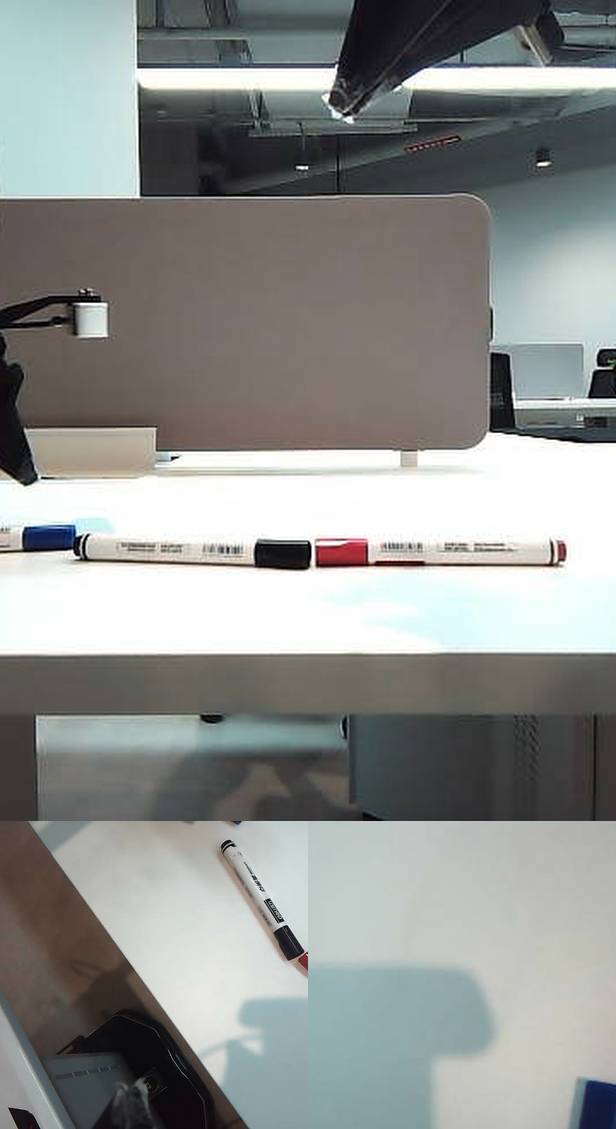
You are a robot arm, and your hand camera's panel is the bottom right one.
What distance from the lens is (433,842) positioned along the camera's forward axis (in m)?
0.150

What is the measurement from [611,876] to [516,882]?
0.084 ft

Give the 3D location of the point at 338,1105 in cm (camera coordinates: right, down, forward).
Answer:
(-3.4, 3.6, 14.2)

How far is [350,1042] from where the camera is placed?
0.473 ft

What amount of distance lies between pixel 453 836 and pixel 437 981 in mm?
41

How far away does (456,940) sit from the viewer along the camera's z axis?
146 mm

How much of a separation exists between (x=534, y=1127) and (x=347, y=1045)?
0.056 m

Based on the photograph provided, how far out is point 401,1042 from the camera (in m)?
0.144

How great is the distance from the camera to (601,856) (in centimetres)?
14.7

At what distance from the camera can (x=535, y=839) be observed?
5.84 inches

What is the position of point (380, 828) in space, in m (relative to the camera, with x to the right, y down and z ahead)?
(-0.023, -0.041, 0.151)

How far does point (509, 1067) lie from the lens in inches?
5.57

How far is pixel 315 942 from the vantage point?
14.8 centimetres

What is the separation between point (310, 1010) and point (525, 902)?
0.220ft

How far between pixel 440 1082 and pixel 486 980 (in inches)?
1.21

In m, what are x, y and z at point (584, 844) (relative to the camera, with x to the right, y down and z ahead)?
(0.033, -0.035, 0.148)

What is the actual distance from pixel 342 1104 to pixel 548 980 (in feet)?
0.218

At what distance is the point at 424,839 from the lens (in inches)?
5.90
